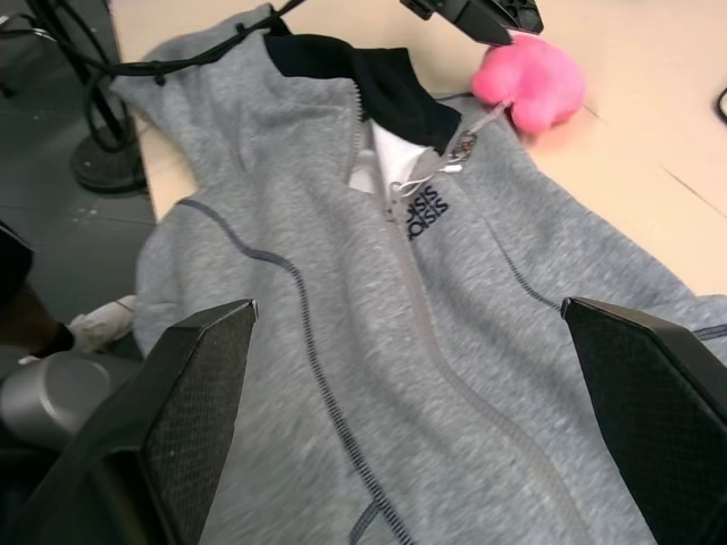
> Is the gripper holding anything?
No, the gripper's jaws are open and nothing is held between them.
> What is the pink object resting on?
The light-coloured tabletop
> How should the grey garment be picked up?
Pinch a fold of the fabric gently and lift slowly so the zip doesn't snag.
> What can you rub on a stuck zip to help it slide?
Candle wax or a bar of soap
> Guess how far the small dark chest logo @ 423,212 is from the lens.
303 millimetres
